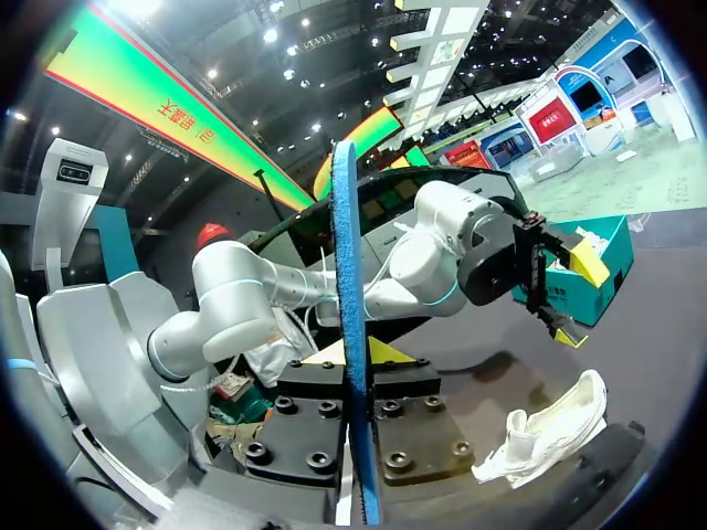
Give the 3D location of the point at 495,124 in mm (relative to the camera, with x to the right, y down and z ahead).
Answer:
(4696, -4481, 6141)

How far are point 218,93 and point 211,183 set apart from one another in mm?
2982

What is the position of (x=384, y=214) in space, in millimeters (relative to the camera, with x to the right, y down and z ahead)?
(302, -461, 2683)

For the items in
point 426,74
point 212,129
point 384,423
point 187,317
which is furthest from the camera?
point 426,74

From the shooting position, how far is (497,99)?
20.561 feet

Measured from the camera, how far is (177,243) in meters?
6.11

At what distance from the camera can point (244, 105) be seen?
4.48 m

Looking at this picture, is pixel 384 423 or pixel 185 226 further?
pixel 185 226

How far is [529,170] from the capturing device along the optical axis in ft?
16.69

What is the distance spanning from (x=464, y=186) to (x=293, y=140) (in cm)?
565.4

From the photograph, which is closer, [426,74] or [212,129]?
[212,129]

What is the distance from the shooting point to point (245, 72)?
375.5 centimetres

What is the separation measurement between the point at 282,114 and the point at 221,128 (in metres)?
1.70

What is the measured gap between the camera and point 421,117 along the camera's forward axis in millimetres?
6824

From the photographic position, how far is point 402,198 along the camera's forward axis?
267.6 cm

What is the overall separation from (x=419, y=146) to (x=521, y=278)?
7.78 m

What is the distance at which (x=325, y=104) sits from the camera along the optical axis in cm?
566.0

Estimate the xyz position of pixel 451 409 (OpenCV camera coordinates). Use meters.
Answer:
(0.208, 0.349, 0.414)

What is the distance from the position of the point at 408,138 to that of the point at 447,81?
2595 millimetres

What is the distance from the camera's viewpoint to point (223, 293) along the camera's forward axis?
31.9 centimetres

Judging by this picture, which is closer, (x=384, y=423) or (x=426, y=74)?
(x=384, y=423)

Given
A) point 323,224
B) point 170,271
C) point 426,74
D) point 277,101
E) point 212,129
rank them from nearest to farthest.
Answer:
point 323,224 < point 212,129 < point 277,101 < point 426,74 < point 170,271

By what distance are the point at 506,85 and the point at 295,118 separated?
7.87 meters
